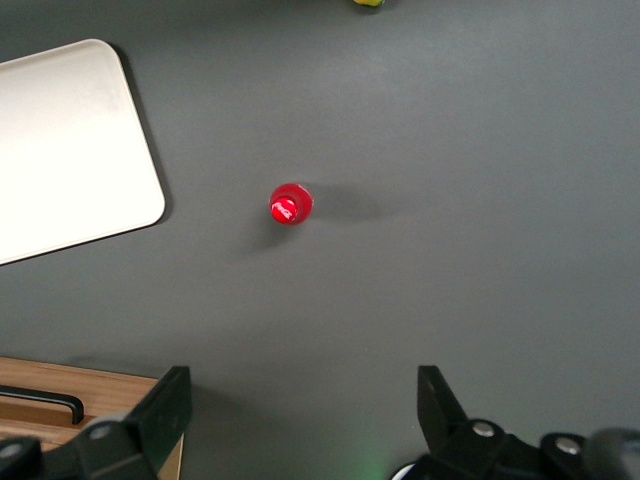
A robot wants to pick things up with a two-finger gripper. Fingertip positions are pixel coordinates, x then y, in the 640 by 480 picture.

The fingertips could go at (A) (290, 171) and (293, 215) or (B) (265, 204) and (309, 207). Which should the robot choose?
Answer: B

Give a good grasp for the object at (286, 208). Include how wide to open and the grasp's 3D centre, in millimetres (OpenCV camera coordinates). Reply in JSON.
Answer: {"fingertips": [[268, 188], [309, 223]], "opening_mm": 63, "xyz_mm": [-41, -40, 453]}

